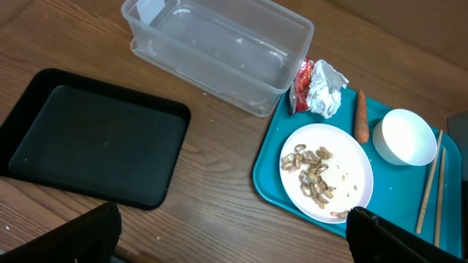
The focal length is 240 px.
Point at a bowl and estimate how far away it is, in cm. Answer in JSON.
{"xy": [404, 138], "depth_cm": 49.9}
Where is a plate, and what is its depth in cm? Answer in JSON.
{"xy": [319, 134], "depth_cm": 47.2}
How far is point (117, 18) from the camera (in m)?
0.50
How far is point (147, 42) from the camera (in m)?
0.43
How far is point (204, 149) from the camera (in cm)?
43.5
